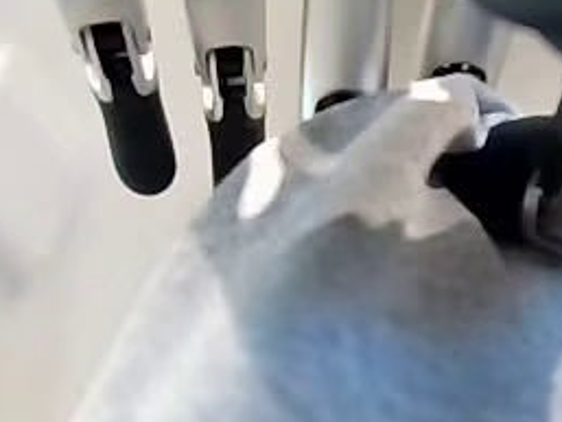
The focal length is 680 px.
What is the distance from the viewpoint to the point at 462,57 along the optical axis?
0.366 feet

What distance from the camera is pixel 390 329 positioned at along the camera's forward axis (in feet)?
0.218

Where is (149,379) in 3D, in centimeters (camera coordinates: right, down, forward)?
(-1.2, 1.6, 6.4)

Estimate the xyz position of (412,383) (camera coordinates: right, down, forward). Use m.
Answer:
(0.012, 0.016, 0.063)

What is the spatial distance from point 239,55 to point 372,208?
87mm

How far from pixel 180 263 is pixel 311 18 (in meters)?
0.073

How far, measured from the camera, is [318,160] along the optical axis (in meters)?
0.085

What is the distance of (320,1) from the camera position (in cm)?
12.7

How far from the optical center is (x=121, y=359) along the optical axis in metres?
0.068

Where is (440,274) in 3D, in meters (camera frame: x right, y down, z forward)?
(0.017, 0.007, 0.072)

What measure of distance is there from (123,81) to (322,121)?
0.068m

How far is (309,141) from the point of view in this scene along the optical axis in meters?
0.091

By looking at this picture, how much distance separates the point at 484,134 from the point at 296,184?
2.4 cm

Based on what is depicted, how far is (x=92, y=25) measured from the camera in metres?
0.134

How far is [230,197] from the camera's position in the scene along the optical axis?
0.279ft

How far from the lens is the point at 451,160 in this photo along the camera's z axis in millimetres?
83

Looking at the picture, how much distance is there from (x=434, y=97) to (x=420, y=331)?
33 mm
